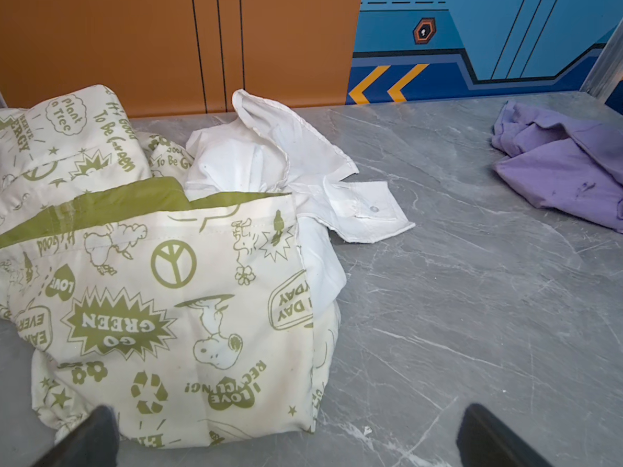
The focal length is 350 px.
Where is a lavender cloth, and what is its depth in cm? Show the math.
Pixel: (574, 168)
Opposite edges: (583, 218), (610, 127)
Apparent size = √((610 − 583)² + (218 − 127)²) = 95 px
Physical size ≈ 14.0 cm
Distance from the camera = focal length × physical size / apparent size = 350 × 14.0 / 95 = 51.6 cm
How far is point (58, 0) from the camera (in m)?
0.504
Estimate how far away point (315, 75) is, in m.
0.663
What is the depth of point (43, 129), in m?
0.341
